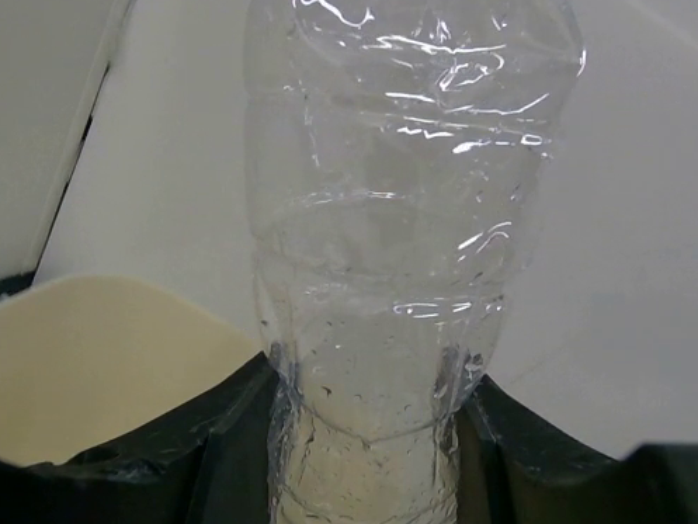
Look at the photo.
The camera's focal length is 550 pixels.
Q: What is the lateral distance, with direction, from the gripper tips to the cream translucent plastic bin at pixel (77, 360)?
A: Should be 16.5 centimeters to the left.
